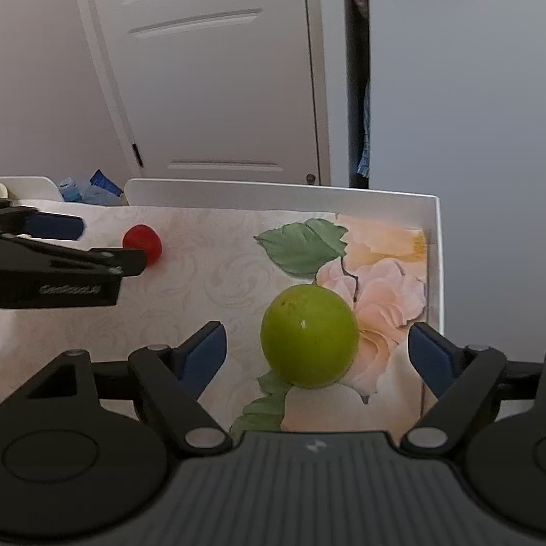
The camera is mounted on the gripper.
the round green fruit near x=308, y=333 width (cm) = 5
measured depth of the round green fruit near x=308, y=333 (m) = 0.18
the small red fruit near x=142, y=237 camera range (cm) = 27
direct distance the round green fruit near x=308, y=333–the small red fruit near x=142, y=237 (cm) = 17
